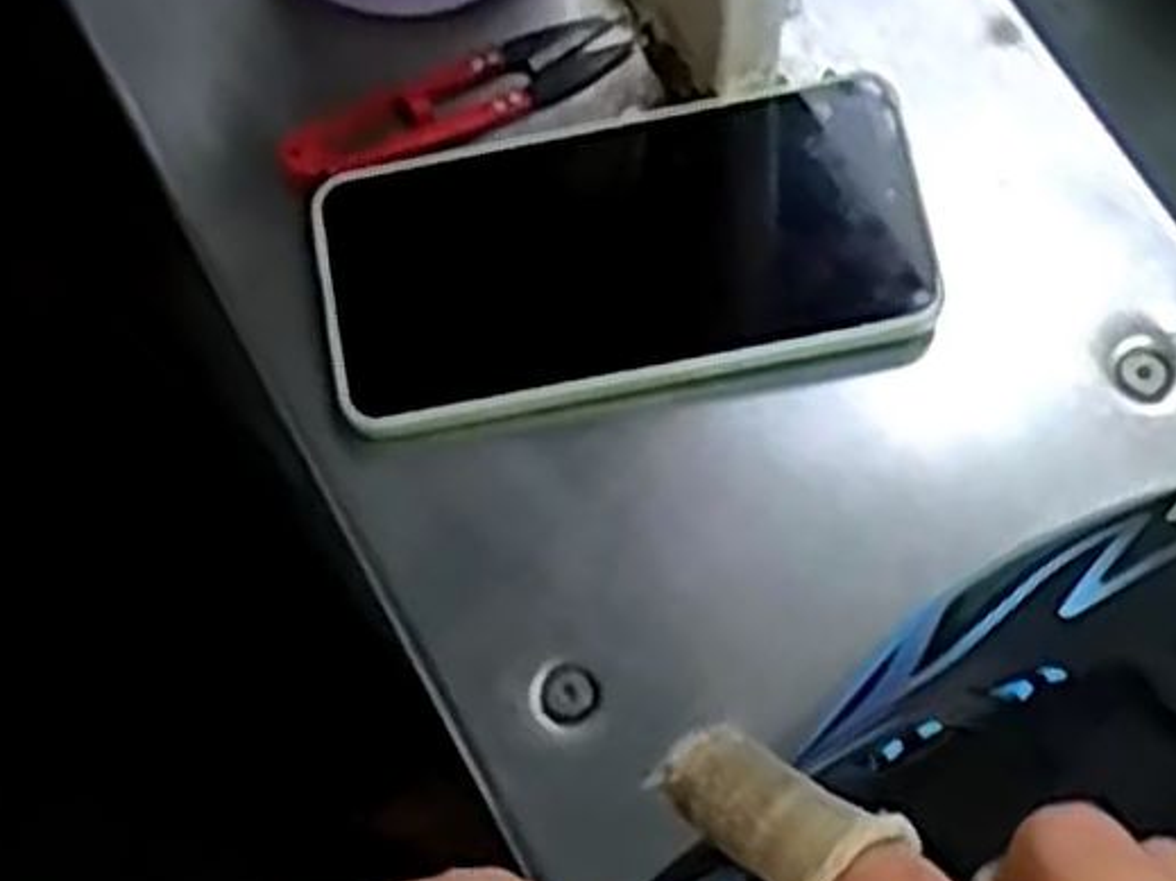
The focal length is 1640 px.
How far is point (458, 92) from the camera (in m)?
0.454
